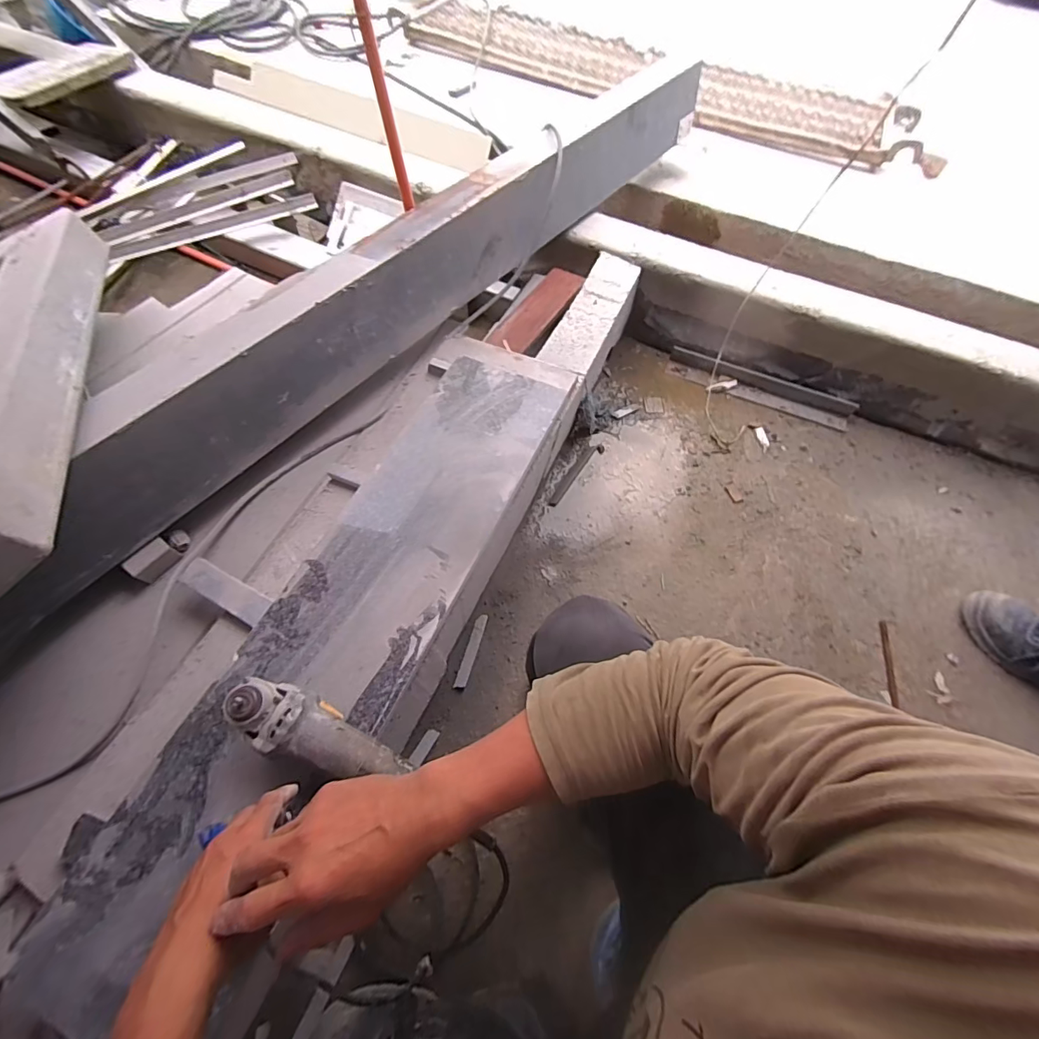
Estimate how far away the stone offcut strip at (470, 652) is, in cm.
86.5
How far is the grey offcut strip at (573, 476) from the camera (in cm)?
106.1
